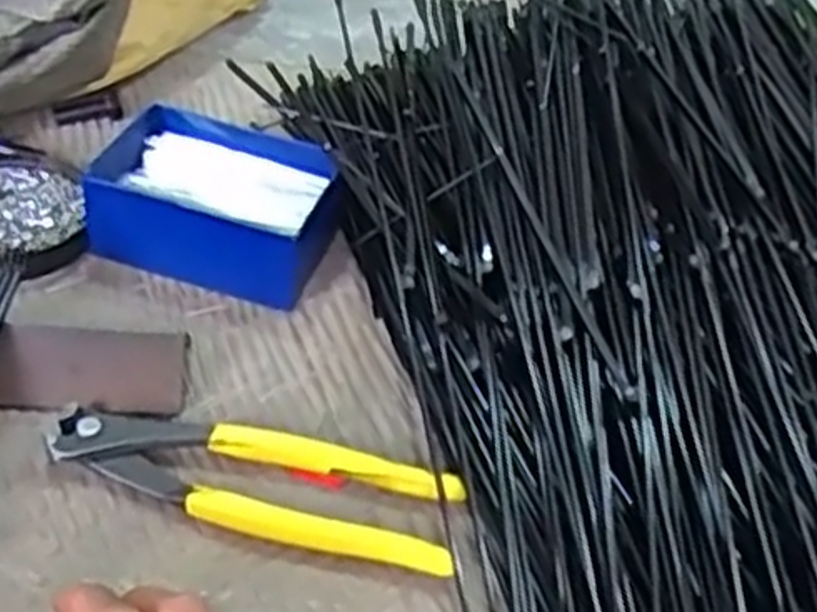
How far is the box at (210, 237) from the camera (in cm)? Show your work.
Edge pixels: (86, 170), (333, 241)
Real span ≈ 12.5 cm
Span in pixels = √((333 - 86)² + (241 - 170)²) = 257 px
Focal length ≈ 1110 px
Depth = focal length · real span / span in pixels = 1110 · 12.5 / 257 = 54.0 cm
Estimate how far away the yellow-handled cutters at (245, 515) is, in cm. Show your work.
Edge pixels: (53, 460), (448, 550)
Real span ≈ 15.7 cm
Span in pixels = √((448 - 53)² + (550 - 460)²) = 405 px
Depth = focal length · real span / span in pixels = 1110 · 15.7 / 405 = 43.0 cm
